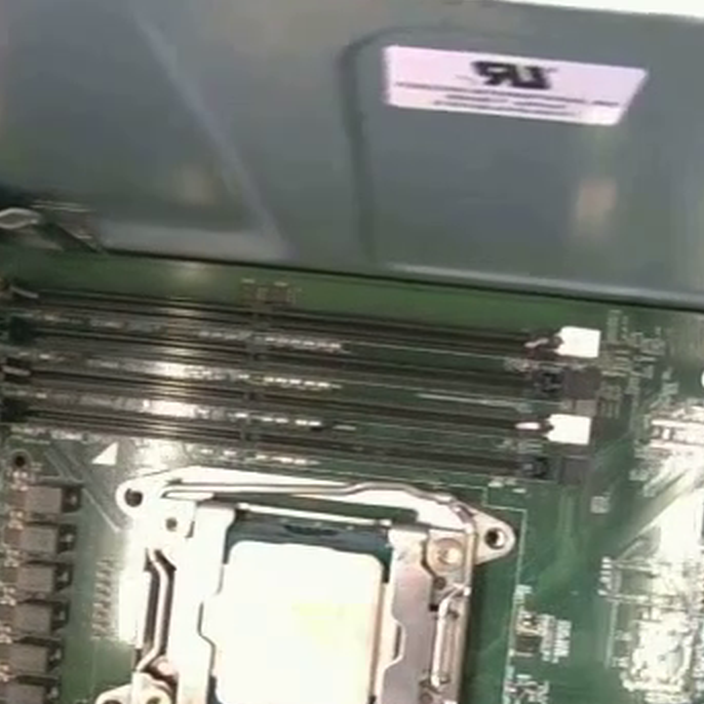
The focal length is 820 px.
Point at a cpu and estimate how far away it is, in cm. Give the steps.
Location: (300, 612)
Edge pixels: (203, 619), (376, 641)
Size in pixels = sqrt((376 - 203)**2 + (641 - 619)**2) = 174 px
Actual size ~ 4.4 cm
Depth = focal length * actual size / size in pixels = 820 * 4.4 / 174 = 20.7 cm
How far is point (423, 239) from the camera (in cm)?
17.4
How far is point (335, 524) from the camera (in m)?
0.21
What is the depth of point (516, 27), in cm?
8.5
